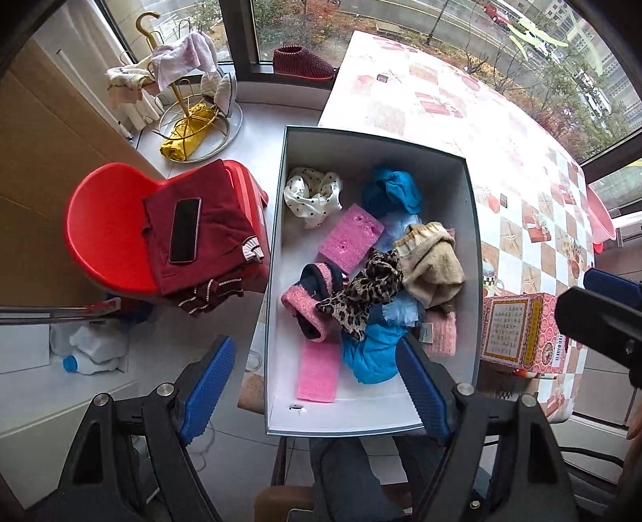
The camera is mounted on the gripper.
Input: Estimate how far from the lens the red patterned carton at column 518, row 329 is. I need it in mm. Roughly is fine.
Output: I'd say 185 millimetres.
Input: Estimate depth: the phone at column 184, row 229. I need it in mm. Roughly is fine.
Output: Estimated at 524 millimetres.
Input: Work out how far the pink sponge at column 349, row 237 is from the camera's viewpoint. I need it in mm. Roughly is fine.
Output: The camera is 274 millimetres from the pink sponge at column 349, row 237.
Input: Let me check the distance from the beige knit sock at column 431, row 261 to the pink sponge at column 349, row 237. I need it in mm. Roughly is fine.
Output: 95 millimetres or so.
